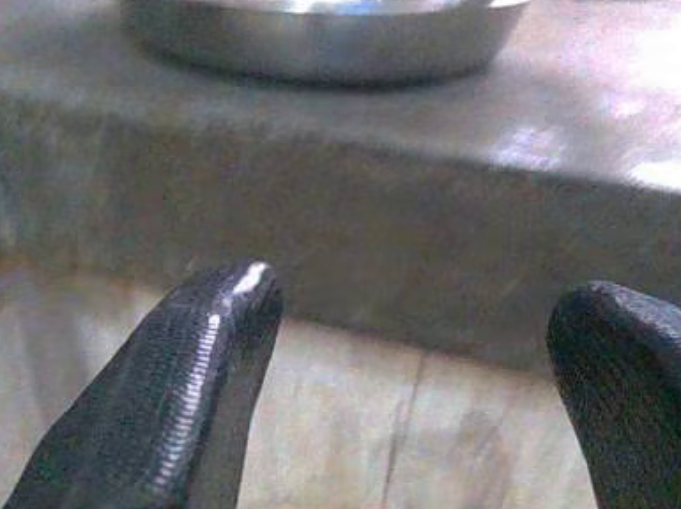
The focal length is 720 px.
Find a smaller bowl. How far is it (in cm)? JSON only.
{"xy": [418, 7], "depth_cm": 24.3}
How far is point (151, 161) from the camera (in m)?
0.246
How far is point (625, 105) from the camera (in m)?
0.269
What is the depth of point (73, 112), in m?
0.244
